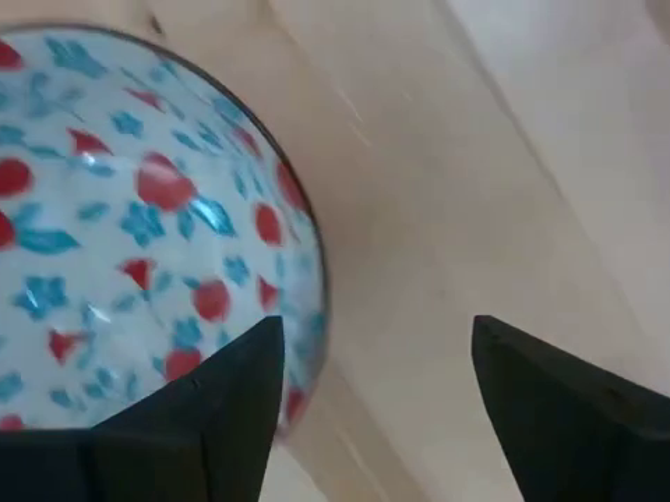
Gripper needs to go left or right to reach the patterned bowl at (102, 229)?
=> Left, I think.
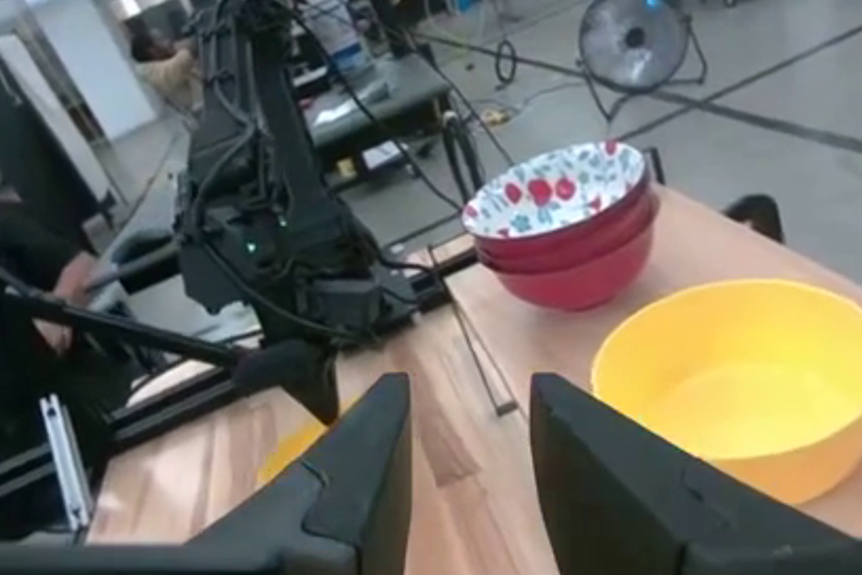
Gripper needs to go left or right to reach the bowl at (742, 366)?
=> Right, I think.
